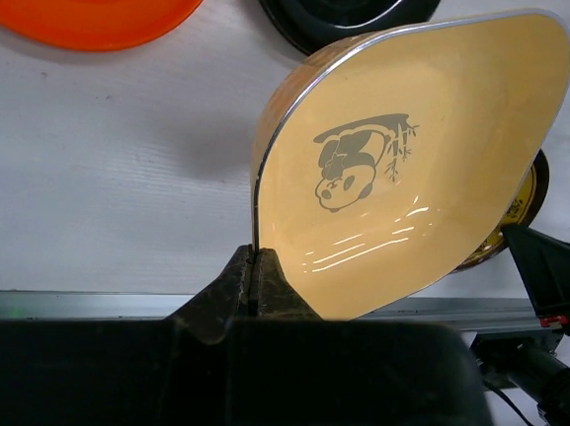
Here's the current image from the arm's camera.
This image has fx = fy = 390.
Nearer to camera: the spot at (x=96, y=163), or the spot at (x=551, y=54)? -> The spot at (x=551, y=54) is in front.
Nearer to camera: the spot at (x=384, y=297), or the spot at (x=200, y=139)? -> The spot at (x=384, y=297) is in front.
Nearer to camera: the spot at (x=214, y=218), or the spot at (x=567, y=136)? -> The spot at (x=214, y=218) is in front.
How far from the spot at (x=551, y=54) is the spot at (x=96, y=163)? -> That's roughly 0.238 metres.
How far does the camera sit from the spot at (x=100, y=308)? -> The camera is 0.273 metres from the spot at (x=100, y=308).
